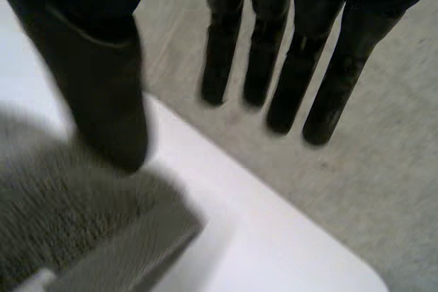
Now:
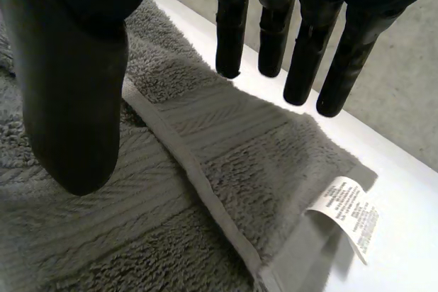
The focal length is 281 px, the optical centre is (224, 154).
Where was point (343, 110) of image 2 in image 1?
[224, 153]
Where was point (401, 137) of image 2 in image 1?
[274, 181]
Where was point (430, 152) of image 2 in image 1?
[298, 196]
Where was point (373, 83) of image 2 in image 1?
[250, 130]
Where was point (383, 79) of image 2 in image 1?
[257, 127]
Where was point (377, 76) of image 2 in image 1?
[252, 124]
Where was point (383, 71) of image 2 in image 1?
[257, 120]
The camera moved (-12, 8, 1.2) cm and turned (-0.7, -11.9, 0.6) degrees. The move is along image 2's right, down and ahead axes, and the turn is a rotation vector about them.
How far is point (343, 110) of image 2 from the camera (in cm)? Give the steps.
In image 1: (224, 153)
Lens distortion: small
Without the rotation = (224, 153) rotated by (0.7, 11.9, -0.6) degrees = (283, 149)
Shift in x = 283 − 343 = -60 px
Pixels from centre = 283 − 224 = 59 px
Depth = (focal length × move right − pixels from centre × move ahead) ÷ shift = (281 × (-12) − 59 × 1.2) ÷ (-60) = (-3372 − 70.8) ÷ (-60) = -3442.8 ÷ (-60) = 57.4 cm
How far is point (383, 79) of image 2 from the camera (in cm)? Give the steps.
In image 1: (257, 127)
Lens distortion: small
Without the rotation = (257, 127) rotated by (0.7, 11.9, -0.6) degrees = (318, 121)
Shift in x = 318 − 383 = -65 px
Pixels from centre = 318 − 224 = 94 px
Depth = (focal length × move right − pixels from centre × move ahead) ÷ shift = (281 × (-12) − 94 × 1.2) ÷ (-65) = (-3372 − 112.8) ÷ (-65) = -3484.8 ÷ (-65) = 53.6 cm
